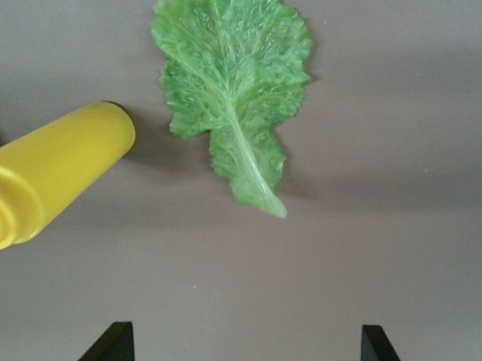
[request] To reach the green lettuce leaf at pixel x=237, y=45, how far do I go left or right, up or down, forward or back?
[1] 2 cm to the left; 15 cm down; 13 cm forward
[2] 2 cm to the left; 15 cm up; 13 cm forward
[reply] 2
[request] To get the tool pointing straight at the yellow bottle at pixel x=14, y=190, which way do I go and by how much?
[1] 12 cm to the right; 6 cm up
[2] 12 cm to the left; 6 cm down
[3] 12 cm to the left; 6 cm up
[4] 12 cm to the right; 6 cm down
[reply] 3
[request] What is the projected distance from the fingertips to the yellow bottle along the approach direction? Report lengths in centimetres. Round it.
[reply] 3 cm.
